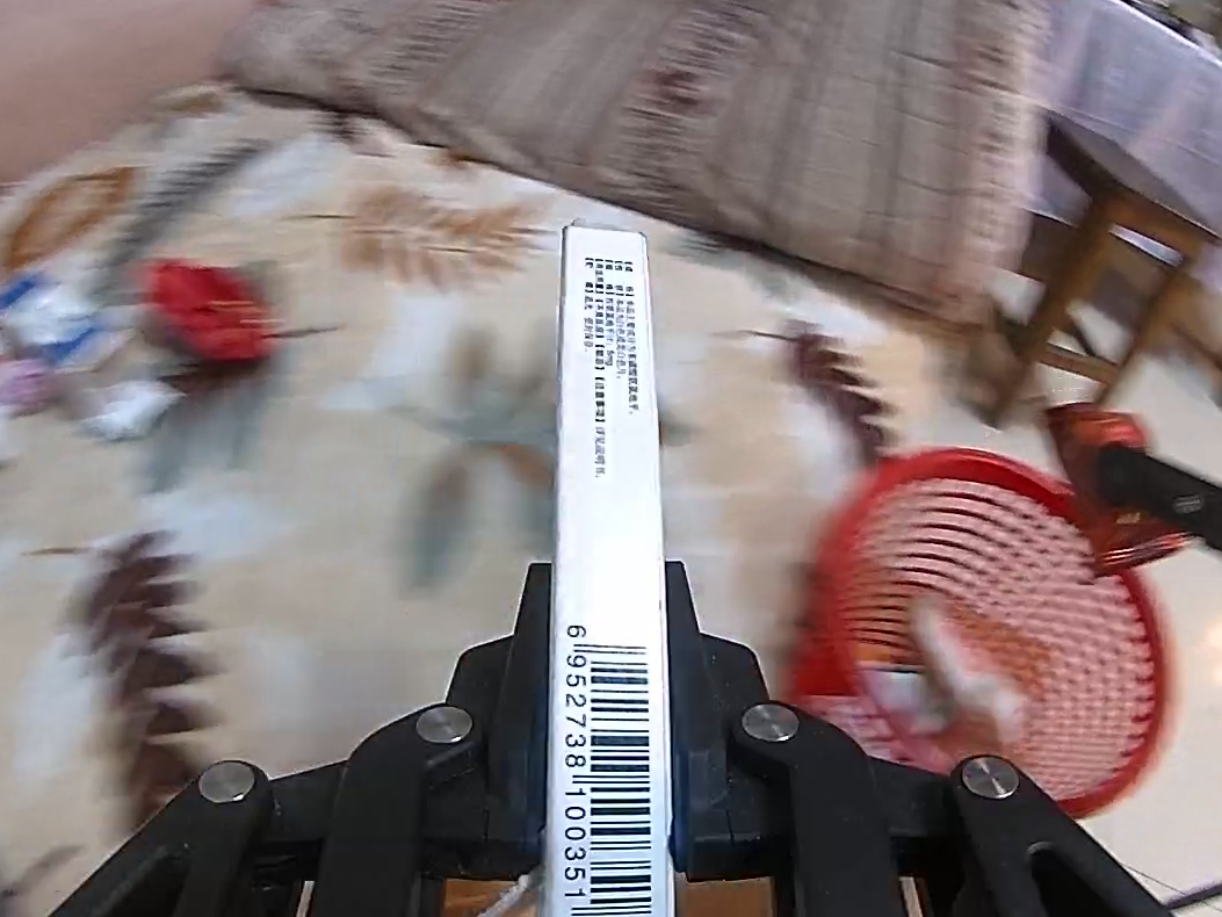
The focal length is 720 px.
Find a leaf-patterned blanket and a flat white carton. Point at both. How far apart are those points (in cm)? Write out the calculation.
Leaf-patterned blanket: at (381, 347), depth ~ 36.1 cm
Flat white carton: at (607, 511), depth ~ 8.9 cm
Offset across the image ~ 12.5 cm
Depth offset = 36.1 - 8.9 = 27.2 cm
Distance = sqrt(offset across the image**2 + depth offset**2) = sqrt(12.5**2 + 27.2**2) = 29.9 cm
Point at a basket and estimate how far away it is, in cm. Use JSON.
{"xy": [984, 627], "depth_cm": 35.1}
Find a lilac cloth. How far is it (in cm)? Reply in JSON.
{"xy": [1193, 138], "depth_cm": 112.4}
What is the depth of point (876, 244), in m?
0.442
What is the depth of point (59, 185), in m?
0.444
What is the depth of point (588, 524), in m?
0.088
